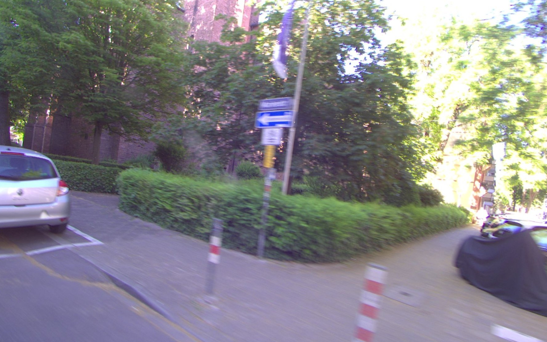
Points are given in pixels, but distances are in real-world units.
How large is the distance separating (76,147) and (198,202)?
2919 centimetres

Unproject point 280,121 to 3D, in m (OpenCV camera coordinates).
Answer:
(0.12, -0.85, 5.58)

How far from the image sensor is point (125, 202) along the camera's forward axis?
840cm

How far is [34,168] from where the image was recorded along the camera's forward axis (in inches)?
241

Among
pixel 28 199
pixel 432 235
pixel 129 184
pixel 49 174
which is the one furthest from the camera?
pixel 432 235

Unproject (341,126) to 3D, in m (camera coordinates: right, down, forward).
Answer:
(2.16, -1.36, 9.80)

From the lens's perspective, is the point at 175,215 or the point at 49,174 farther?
the point at 175,215

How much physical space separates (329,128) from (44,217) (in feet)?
26.8

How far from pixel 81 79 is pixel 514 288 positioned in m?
14.1

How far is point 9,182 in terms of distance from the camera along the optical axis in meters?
4.68

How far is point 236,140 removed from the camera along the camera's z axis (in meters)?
10.9

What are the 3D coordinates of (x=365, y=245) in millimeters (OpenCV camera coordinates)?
(2329, 1819, 7659)

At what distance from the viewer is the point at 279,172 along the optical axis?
9.53 meters

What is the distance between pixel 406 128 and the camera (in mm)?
9763

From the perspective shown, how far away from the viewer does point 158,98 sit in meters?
13.2

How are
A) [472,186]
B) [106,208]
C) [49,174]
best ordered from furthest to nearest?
[472,186]
[106,208]
[49,174]

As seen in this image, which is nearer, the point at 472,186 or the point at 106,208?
the point at 106,208

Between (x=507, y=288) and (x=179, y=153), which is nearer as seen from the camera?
(x=507, y=288)

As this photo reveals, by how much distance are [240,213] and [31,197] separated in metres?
3.46

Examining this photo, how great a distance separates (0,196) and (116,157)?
21.9m

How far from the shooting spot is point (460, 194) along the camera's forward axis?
1432 inches

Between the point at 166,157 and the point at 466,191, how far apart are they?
40749mm

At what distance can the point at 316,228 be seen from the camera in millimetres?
5612
